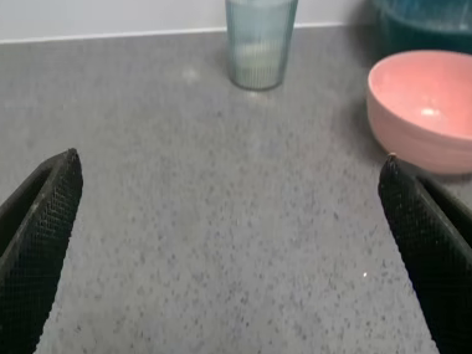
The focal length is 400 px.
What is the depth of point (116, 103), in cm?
50.6
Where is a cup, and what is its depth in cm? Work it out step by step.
Position in the image: (260, 35)
Endpoints: (227, 36), (291, 36)
Apparent size = 291 - 227 = 64 px
Real size ~ 7.3 cm
Distance = focal length * real size / apparent size = 400 * 7.3 / 64 = 45.6 cm
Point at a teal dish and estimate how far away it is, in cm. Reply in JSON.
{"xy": [470, 13], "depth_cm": 56.6}
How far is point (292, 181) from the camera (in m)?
0.389
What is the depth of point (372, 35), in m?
0.606
